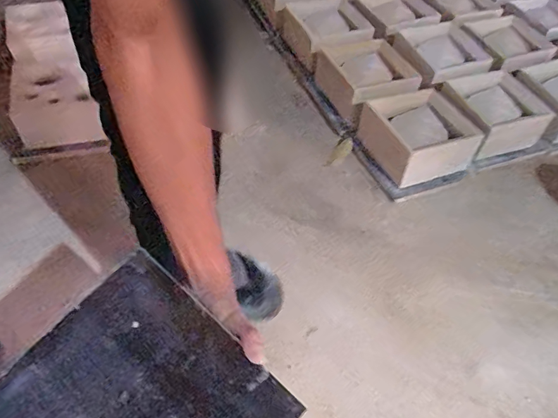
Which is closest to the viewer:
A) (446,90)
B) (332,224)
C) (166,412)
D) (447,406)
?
(166,412)

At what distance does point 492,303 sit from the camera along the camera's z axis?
2.594ft

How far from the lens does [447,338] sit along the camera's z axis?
746mm

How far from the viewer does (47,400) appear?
39.3 cm

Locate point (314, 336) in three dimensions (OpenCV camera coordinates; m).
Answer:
(0.063, 0.225, 0.711)

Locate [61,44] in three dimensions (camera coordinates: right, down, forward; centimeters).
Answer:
(-52.6, -39.9, 107.3)

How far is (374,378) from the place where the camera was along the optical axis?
2.205ft

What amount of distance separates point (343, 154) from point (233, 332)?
678 millimetres

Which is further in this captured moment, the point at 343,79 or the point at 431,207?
the point at 343,79

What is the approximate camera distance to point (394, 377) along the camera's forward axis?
677mm

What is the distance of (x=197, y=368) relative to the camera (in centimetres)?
39.7

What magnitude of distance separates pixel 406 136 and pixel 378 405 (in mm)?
549

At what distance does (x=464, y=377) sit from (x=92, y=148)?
2.925 ft

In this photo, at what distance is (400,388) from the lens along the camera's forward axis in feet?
2.173

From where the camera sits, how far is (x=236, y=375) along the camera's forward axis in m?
0.391

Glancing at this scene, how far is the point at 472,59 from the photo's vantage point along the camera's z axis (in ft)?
3.609

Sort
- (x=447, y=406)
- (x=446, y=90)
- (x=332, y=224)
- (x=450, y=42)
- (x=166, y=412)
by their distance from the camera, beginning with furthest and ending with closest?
(x=450, y=42) → (x=446, y=90) → (x=332, y=224) → (x=447, y=406) → (x=166, y=412)

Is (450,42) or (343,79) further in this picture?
(450,42)

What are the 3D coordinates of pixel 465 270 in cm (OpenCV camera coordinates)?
(40.2, 13.2, 84.3)

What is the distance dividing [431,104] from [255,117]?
0.487 m

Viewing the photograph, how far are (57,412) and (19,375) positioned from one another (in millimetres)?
51

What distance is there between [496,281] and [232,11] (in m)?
1.153
